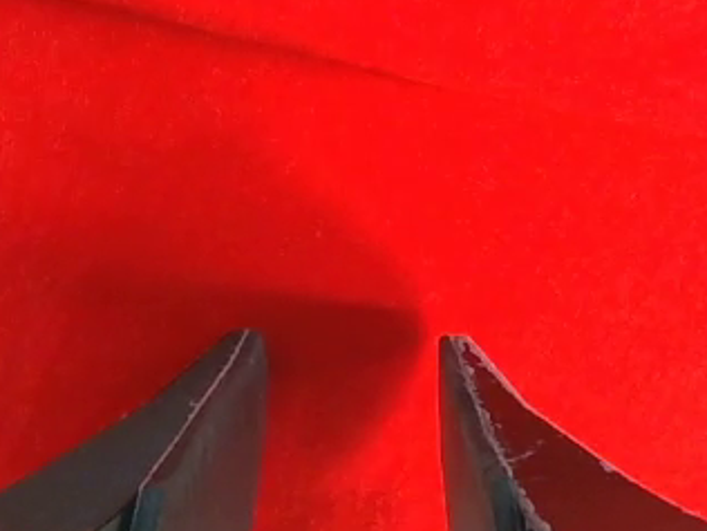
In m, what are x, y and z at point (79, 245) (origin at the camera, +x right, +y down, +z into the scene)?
(-0.042, -0.003, 0.136)

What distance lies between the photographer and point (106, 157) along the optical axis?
5.27 inches

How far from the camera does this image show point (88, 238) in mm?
137

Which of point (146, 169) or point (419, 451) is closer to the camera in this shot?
point (146, 169)

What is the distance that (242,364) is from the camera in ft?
0.42

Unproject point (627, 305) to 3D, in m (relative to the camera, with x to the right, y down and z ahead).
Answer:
(0.057, 0.008, 0.178)

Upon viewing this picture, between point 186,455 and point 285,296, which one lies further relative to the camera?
point 285,296

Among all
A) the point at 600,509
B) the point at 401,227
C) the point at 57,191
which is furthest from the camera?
the point at 401,227

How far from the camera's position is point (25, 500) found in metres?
0.08

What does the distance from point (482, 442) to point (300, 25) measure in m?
0.07

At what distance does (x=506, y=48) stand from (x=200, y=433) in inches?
3.37

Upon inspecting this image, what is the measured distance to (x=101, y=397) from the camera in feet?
0.47

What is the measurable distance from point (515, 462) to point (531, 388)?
0.287 ft

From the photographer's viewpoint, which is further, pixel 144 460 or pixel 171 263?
pixel 171 263

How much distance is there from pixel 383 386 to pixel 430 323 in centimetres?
1.4

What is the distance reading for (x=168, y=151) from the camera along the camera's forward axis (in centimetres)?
13.7

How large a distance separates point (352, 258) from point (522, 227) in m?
0.03

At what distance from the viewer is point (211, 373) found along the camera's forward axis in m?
0.12

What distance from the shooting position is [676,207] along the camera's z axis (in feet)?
0.57

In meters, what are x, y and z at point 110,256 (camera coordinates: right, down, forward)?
(-0.038, -0.002, 0.139)

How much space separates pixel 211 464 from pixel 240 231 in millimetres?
50

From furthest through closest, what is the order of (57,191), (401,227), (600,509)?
1. (401,227)
2. (57,191)
3. (600,509)

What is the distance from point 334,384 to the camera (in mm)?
159
